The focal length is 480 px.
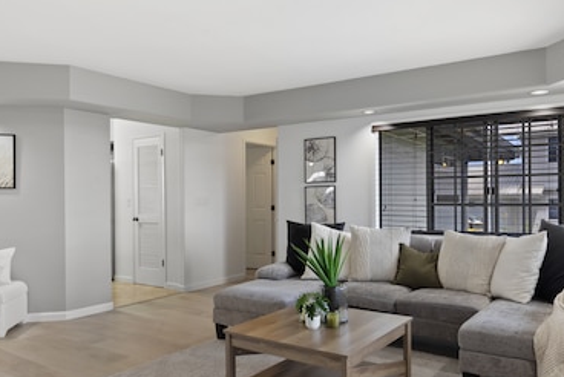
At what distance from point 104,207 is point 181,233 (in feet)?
3.94

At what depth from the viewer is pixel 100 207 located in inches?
207

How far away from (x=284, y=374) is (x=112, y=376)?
4.06ft

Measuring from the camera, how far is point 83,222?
16.7 feet

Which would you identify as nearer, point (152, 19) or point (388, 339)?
point (388, 339)

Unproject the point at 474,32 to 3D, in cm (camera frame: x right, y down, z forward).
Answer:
(144, -116, 346)

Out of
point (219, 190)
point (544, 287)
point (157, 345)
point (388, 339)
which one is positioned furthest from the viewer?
point (219, 190)

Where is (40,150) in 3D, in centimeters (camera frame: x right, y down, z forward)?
(-236, -37, 493)

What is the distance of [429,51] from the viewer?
12.9 feet

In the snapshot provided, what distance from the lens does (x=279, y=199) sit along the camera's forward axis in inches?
242

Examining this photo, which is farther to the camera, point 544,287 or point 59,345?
point 59,345

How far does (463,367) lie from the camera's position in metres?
2.76

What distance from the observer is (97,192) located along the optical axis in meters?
5.23

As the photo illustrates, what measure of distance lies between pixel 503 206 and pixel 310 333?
272 cm

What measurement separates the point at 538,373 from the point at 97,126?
15.2 ft

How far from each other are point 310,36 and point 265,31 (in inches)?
13.3

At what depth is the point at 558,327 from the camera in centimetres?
250

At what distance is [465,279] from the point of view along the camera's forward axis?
11.9 feet

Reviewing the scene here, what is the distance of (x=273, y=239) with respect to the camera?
7.90 m

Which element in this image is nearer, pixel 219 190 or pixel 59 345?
pixel 59 345

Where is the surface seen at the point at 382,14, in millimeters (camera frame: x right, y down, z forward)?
(679, -1161, 3151)

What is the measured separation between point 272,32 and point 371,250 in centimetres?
203

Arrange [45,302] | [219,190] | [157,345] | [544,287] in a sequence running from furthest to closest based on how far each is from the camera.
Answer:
[219,190] > [45,302] > [157,345] > [544,287]
